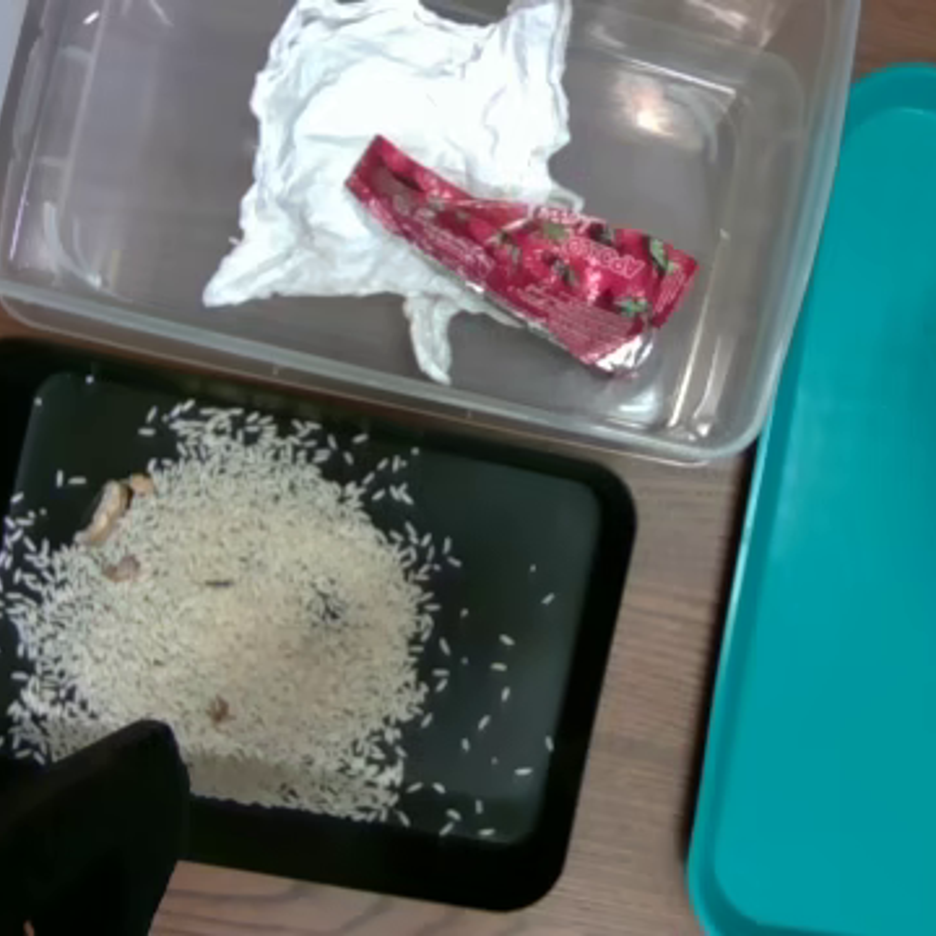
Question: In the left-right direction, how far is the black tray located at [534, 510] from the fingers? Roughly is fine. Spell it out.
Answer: left three centimetres

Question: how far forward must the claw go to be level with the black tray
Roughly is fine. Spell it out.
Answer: twenty-six centimetres

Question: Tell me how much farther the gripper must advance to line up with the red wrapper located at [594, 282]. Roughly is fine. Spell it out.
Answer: twenty-seven centimetres

